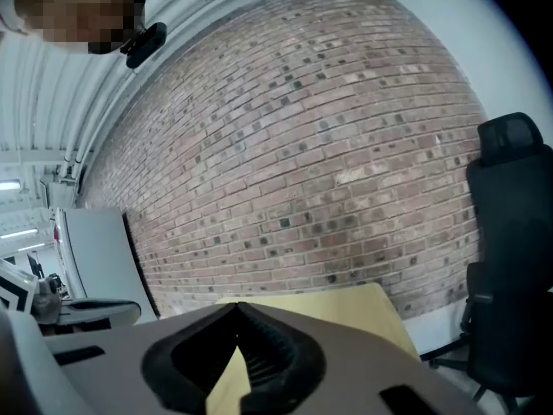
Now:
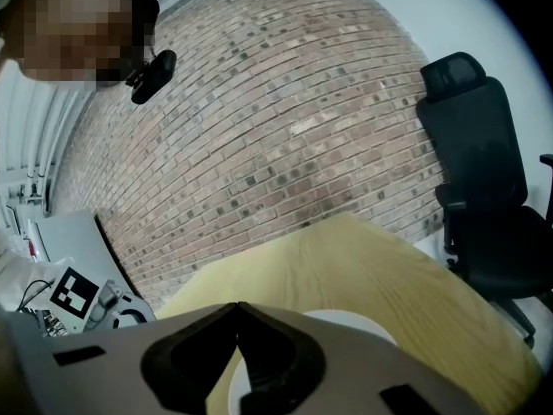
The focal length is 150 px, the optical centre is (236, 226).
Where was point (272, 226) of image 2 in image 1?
[297, 272]
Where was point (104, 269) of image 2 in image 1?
[121, 266]
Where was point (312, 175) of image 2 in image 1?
[349, 230]
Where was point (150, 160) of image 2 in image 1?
[186, 177]
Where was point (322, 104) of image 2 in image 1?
[374, 154]
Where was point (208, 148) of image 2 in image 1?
[247, 180]
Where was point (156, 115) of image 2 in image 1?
[198, 132]
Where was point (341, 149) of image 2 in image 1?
[385, 207]
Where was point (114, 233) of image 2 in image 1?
[139, 235]
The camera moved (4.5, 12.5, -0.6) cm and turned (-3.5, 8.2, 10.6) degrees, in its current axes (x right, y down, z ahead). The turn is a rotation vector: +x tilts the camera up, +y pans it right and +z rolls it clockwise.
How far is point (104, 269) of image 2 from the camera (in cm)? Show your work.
In image 1: (121, 266)
Lens distortion: too large to triangulate
Depth: about 101.0 cm
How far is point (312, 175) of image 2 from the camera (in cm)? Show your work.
In image 1: (349, 230)
Lens distortion: too large to triangulate
Depth: about 59.8 cm
